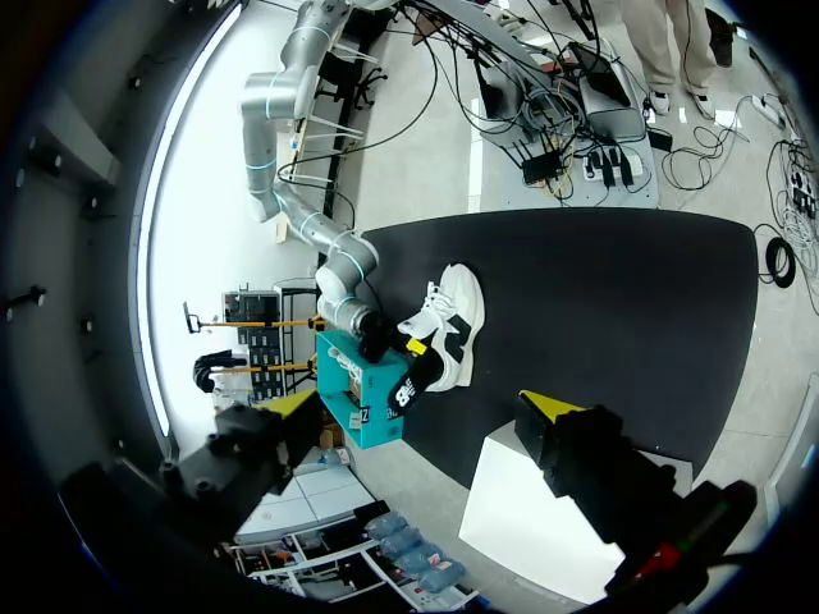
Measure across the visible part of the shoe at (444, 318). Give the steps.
Physical span ~ 22.8 cm
Opposite edges: (428, 284), (470, 374)
Apparent span = sqrt((470 - 428)**2 + (374 - 284)**2) = 99 px
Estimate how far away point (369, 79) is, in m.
2.606
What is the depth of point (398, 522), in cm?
208.5
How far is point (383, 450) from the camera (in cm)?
242.1
